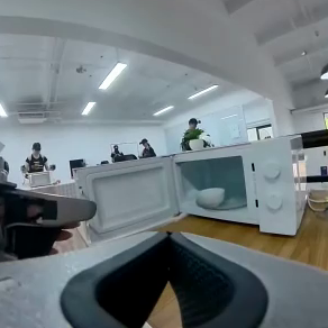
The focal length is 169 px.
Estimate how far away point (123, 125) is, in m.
5.668
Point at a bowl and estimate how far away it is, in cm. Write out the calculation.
Pixel: (212, 198)
Edge pixels: (195, 198), (224, 198)
Apparent size = 224 - 195 = 29 px
Actual size: about 10.2 cm
Depth = focal length * actual size / apparent size = 169 * 10.2 / 29 = 59.4 cm
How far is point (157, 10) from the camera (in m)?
1.645
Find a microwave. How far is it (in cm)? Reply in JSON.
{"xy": [265, 181], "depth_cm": 39.4}
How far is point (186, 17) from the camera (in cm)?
196.9
